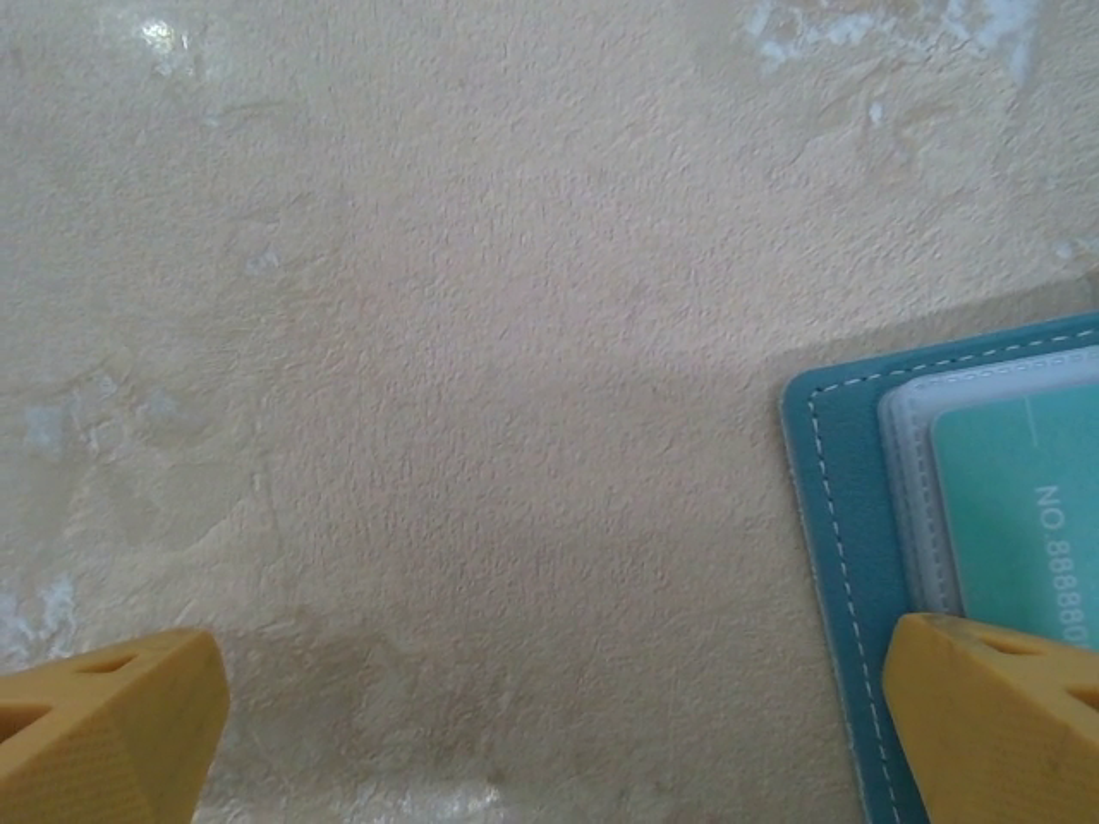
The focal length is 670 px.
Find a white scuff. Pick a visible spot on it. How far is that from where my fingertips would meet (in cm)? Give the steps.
Where the fingertips would meet: pixel (548, 651), depth ~ 9.4 cm
White scuff: pixel (787, 30), depth ~ 10.0 cm
Ahead = object depth - fingertip depth = 10.0 - 9.4 = 0.6 cm
Right of the fingertips ~ 3.6 cm
Down from the fingertips ~ -9.1 cm
Straight-line distance = sqrt(ahead**2 + right**2 + down**2) = sqrt(0.6**2 + 3.6**2 + (-9.1)**2) = 9.8 cm
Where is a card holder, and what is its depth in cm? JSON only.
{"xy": [852, 522], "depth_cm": 9.3}
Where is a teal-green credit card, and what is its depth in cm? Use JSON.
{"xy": [1017, 462], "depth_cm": 8.7}
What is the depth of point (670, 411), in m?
0.100
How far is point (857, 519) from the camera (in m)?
0.093
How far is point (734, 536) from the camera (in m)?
0.099
